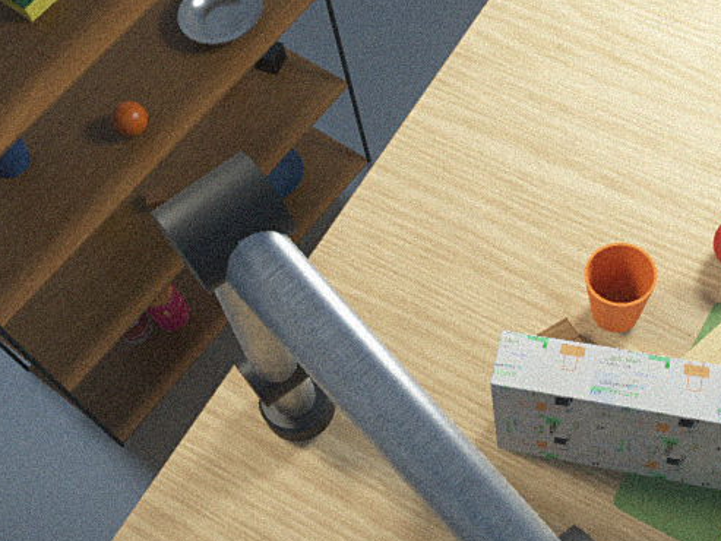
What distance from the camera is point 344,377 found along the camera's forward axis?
2.055 ft

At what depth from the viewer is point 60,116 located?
1.848 meters

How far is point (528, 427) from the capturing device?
104.6 centimetres

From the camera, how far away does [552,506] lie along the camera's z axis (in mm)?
1090

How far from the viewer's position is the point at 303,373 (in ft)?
3.466

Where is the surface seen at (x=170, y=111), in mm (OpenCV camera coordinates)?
(-315, -263, 1818)

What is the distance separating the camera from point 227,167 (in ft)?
2.114

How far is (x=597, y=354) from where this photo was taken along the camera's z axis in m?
0.965

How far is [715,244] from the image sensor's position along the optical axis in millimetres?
1158

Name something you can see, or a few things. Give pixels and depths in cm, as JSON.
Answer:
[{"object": "box", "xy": [650, 414], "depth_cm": 94.0}, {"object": "cup", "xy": [620, 284], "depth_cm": 117.1}]

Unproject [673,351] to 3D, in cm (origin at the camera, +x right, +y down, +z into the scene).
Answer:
(33.1, 8.6, 114.6)

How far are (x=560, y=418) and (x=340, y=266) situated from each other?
0.356 metres
